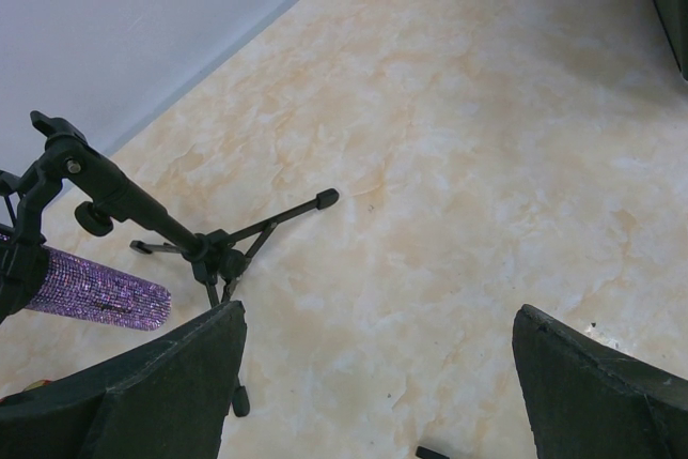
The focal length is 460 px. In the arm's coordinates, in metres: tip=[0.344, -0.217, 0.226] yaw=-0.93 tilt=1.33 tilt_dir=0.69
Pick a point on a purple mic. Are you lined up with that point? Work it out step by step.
Purple mic: at (91, 293)
Spot straight below the gripper: (435, 408)
Offset right in the image: about -0.202 m
Offset up in the image: about 0.058 m
Image right, in the arm's axes = (cos(yaw), sin(yaw)) = (cos(-0.93), sin(-0.93)) = (0.598, -0.802)
Image up, in the arm's axes = (-sin(yaw), cos(yaw)) = (0.802, 0.598)
Move = offset right * image right + offset up * image up = -0.202 * (0.598, -0.802) + 0.058 * (0.802, 0.598) = (-0.074, 0.197) m
Goal = tip + move = (0.344, -0.217) + (-0.074, 0.197) = (0.270, -0.020) m
Distance to move = sqrt((-0.074)^2 + 0.197^2) = 0.210 m
Lined up (within 0.02 m)? 0.210 >= 0.02, so no
